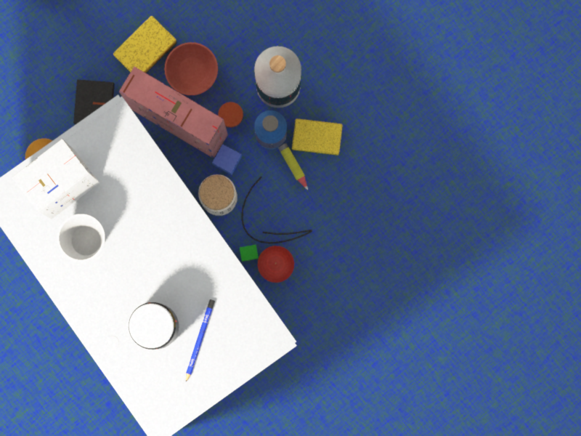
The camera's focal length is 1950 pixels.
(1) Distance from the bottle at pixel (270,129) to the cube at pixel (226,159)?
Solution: 0.17 m
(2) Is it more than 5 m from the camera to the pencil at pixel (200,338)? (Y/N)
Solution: N
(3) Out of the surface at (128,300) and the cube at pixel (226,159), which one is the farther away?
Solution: The cube at pixel (226,159)
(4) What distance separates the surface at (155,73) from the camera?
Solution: 3.91 m
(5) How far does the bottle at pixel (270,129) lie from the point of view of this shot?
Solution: 3.72 m
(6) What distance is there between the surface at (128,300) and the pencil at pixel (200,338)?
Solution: 0.14 m
